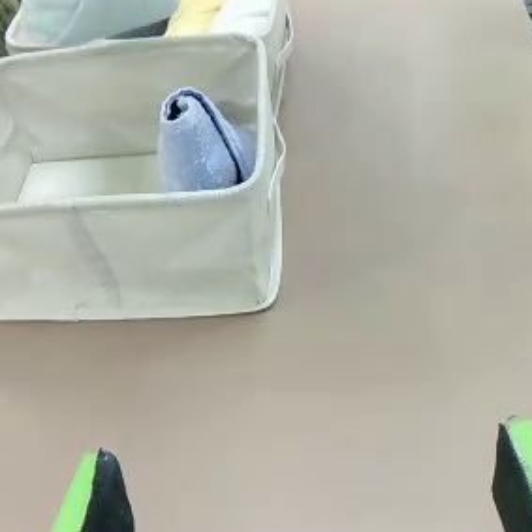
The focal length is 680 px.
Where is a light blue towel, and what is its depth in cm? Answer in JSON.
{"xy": [205, 153], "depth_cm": 48.7}
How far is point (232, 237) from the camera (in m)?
0.510
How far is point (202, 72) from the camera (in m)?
0.643
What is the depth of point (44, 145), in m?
0.722
